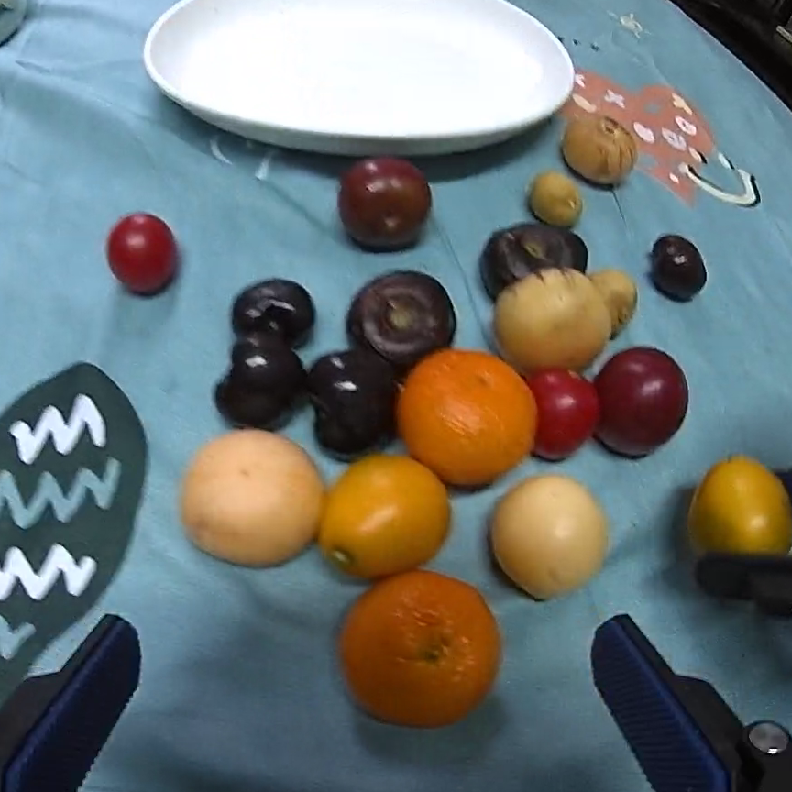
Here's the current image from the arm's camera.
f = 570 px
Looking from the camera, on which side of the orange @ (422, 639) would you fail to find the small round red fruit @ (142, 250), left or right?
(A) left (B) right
(B) right
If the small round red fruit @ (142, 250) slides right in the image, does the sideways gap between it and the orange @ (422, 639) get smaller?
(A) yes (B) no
(A) yes
